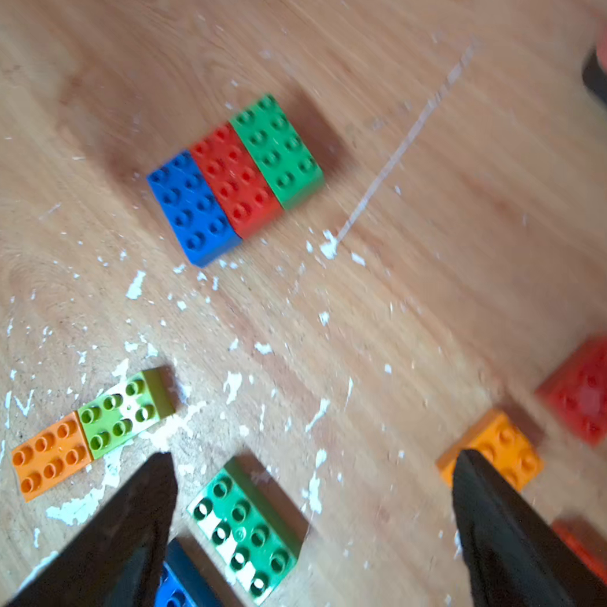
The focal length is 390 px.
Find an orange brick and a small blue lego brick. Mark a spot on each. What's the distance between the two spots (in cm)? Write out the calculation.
Orange brick: pixel (54, 453), depth ~ 24.6 cm
Small blue lego brick: pixel (197, 217), depth ~ 24.0 cm
Difference in the image plane ~ 16.6 cm
Depth difference = 24.6 - 24.0 = 0.6 cm
Straight-line distance = sqrt(difference in the image plane**2 + depth difference**2) = sqrt(16.6**2 + 0.6**2) = 16.6 cm
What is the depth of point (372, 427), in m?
0.24
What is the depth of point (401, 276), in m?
0.26
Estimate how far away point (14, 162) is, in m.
0.31
